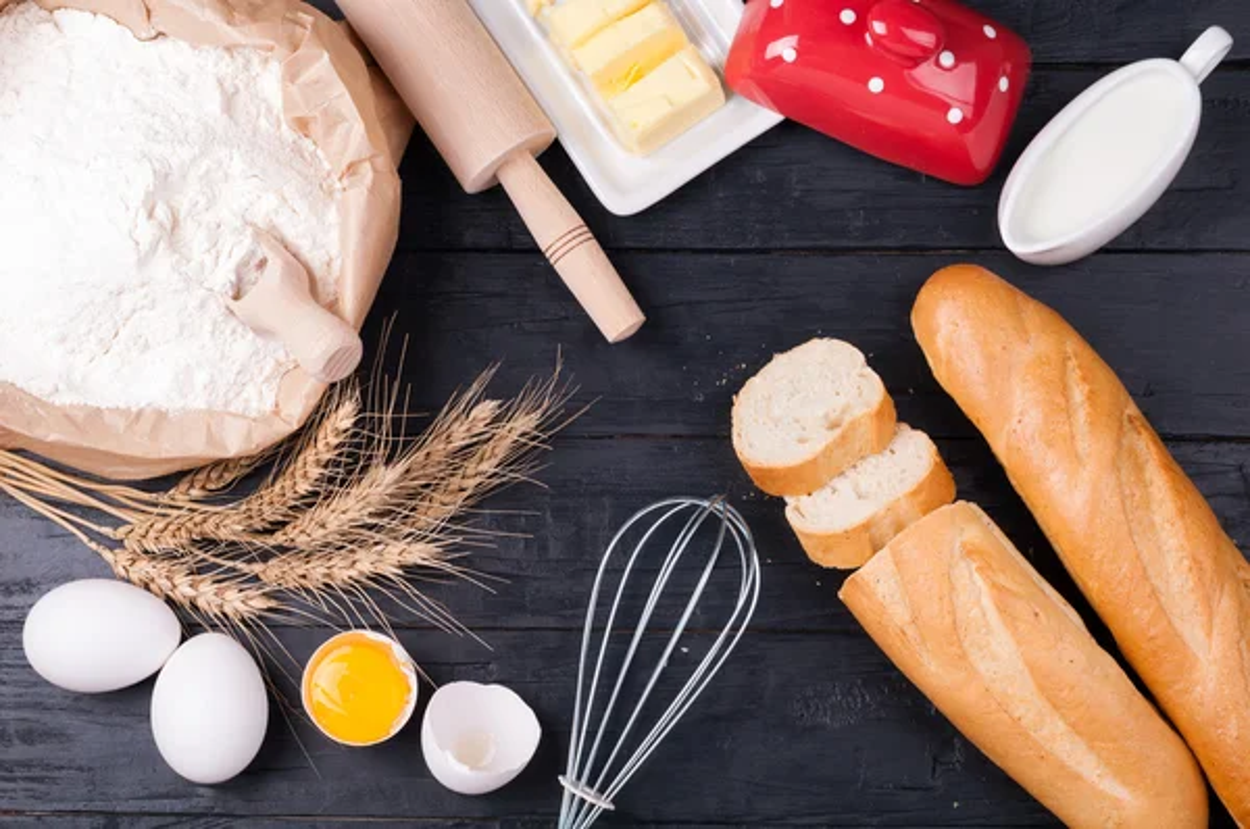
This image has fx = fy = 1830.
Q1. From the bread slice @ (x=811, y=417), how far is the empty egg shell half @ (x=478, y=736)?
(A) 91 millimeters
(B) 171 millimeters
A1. B

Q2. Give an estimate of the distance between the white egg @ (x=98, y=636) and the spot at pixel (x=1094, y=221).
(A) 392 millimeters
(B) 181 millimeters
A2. A

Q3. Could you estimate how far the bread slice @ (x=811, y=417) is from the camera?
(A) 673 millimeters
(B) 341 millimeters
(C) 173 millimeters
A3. A

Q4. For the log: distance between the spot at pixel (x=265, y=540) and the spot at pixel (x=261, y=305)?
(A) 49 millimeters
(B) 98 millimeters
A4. B

